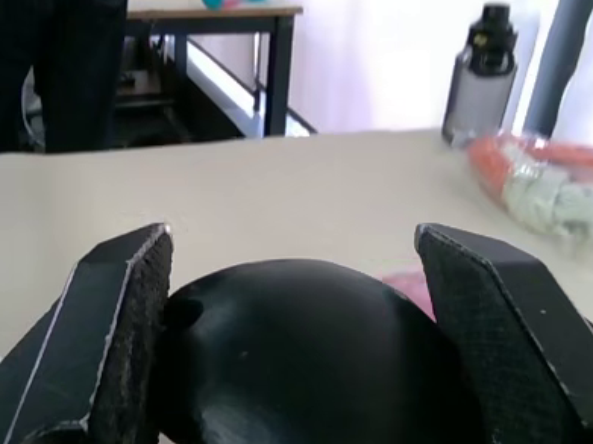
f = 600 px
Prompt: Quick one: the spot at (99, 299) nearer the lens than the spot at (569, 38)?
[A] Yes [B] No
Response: A

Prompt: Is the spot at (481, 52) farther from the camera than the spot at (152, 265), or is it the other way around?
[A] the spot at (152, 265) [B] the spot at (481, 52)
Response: B

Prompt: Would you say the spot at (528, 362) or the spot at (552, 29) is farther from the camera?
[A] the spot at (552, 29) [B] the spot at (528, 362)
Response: A

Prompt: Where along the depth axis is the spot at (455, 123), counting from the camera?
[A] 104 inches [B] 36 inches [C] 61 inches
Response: B

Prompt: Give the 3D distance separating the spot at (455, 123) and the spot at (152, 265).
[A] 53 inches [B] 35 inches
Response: B

